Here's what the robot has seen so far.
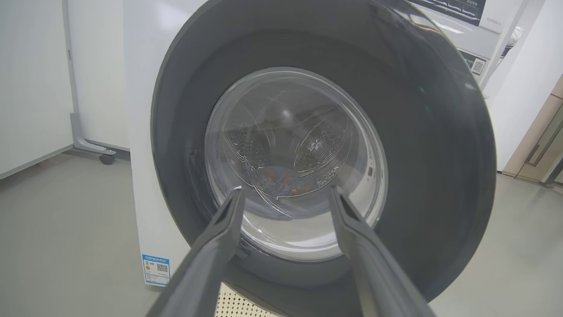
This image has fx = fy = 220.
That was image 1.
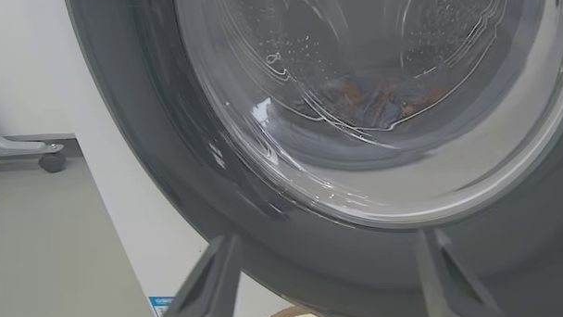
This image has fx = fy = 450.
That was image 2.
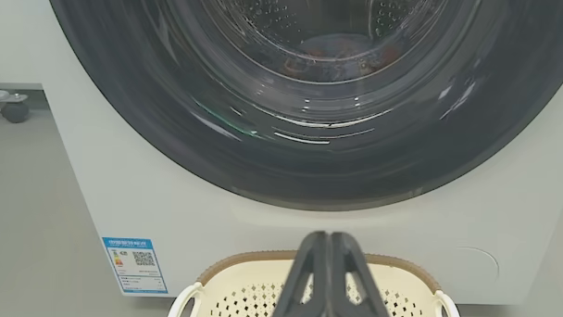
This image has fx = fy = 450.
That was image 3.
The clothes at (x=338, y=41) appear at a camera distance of 0.499 m.
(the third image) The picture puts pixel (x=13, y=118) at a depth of 1.246 m.
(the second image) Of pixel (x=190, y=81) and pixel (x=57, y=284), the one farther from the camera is pixel (x=57, y=284).
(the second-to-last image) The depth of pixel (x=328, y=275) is 0.439 m.
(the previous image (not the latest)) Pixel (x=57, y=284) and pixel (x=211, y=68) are 0.630 m apart.
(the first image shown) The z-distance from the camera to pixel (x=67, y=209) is 0.751 m.
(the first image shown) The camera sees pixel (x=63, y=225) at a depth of 0.686 m.
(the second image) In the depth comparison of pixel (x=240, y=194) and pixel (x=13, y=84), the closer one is pixel (x=240, y=194).
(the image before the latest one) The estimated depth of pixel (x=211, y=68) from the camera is 0.437 m.
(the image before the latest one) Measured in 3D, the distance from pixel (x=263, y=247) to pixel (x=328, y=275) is 0.073 m.
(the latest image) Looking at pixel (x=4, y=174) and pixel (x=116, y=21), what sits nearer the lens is pixel (x=116, y=21).
